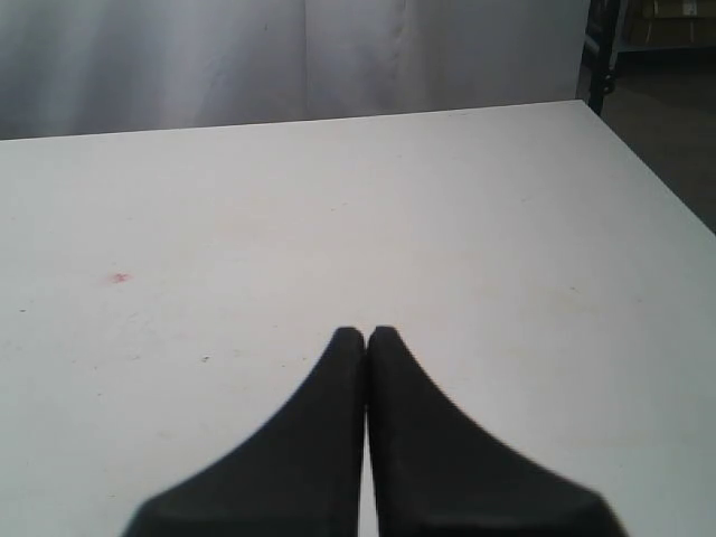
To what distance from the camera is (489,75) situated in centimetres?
81.5

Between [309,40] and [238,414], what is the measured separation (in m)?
0.583

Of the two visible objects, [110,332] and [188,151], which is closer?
[110,332]

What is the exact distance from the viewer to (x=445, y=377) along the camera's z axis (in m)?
0.340

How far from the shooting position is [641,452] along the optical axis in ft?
0.966

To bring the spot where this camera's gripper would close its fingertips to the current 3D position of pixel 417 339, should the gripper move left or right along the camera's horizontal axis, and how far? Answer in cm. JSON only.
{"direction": "right", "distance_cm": 3.9}

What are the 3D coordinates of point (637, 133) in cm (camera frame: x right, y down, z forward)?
(105.7, -42.6, 209.9)

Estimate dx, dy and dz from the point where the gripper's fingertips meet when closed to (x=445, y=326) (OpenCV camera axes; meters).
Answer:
(0.059, 0.021, 0.257)

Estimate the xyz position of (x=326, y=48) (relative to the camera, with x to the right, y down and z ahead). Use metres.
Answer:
(-0.043, -0.276, 0.771)

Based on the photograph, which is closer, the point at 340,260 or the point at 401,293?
the point at 401,293

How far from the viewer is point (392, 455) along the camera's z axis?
0.069m

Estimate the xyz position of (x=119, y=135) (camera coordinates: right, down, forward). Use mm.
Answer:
(-283, -132, 662)

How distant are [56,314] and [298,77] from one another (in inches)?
19.78

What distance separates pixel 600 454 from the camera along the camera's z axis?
0.965 feet

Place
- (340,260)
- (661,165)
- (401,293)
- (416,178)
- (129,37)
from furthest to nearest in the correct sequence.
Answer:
(661,165) → (129,37) → (416,178) → (340,260) → (401,293)

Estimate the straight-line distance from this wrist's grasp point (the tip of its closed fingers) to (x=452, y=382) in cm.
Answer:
23.0

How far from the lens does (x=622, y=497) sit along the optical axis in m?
0.275

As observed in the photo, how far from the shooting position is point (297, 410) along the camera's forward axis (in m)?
0.082

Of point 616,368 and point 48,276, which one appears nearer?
point 616,368

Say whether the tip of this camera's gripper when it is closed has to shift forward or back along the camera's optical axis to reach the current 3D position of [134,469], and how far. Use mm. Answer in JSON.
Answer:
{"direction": "forward", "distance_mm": 181}

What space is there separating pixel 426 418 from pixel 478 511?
0.086 feet

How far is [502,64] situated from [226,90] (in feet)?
1.324

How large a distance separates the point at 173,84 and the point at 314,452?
81.6 centimetres

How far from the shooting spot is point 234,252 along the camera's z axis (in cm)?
45.9

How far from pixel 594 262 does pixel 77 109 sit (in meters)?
0.745

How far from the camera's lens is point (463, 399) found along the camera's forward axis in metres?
0.327

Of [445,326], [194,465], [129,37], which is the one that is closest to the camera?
[194,465]
